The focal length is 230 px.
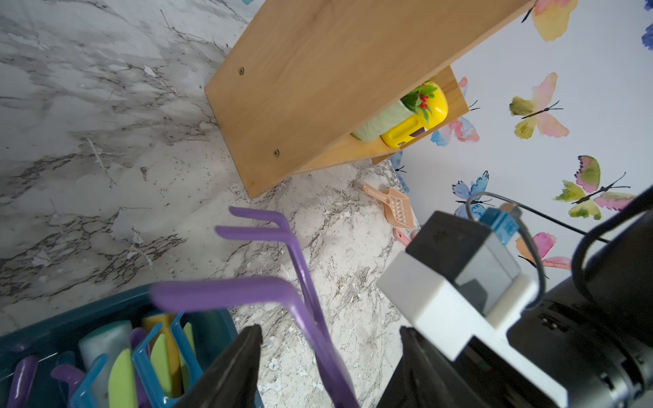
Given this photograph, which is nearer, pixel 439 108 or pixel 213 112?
pixel 213 112

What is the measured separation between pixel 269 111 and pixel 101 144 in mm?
156

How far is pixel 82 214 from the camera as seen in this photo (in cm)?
18.7

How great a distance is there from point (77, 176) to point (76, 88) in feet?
0.27

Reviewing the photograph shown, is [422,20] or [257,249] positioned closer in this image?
[422,20]

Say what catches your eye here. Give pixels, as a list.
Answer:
- rake [303,282]

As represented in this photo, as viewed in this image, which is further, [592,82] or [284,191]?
[592,82]

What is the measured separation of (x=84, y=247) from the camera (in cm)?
18.3

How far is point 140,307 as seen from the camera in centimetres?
16.5

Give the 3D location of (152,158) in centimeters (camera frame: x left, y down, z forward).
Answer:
(18.2, -4.8, 23.5)

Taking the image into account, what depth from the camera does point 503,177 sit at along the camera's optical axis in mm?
552

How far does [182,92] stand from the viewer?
11.04 inches

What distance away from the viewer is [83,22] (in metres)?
0.23

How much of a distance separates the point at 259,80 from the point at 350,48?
109 millimetres

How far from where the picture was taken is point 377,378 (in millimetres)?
361

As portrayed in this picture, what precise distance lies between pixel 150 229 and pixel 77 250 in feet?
0.16

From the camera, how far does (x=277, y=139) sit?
254 mm

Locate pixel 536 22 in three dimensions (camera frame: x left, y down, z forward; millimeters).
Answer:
(-409, -344, 452)
